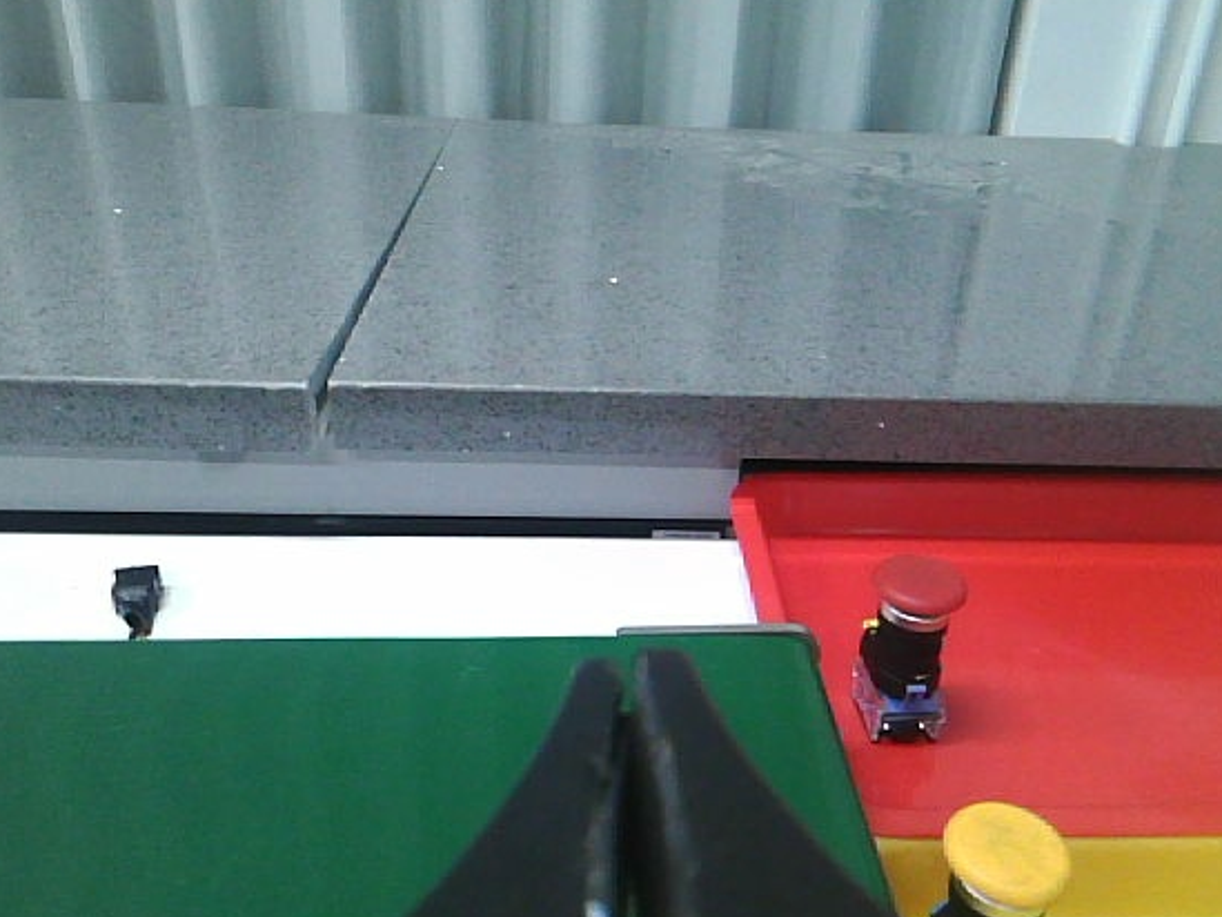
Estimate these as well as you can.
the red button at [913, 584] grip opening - 0.04 metres.
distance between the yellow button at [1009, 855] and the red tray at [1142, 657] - 0.24 metres.
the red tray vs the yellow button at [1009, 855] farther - The red tray.
